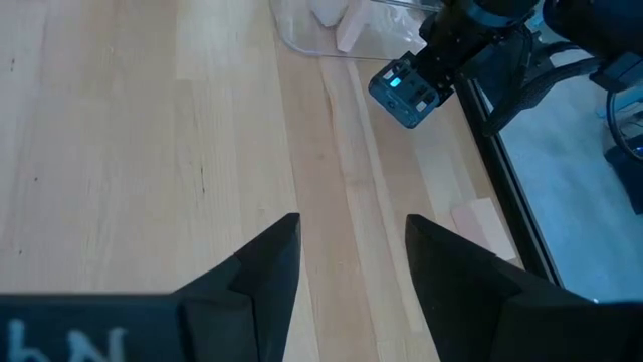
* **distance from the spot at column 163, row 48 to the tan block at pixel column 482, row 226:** 12.9 inches.
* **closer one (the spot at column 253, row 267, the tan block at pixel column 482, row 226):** The spot at column 253, row 267.
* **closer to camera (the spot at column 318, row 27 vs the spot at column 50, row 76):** The spot at column 50, row 76.
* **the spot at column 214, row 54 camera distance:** 11.9 inches.
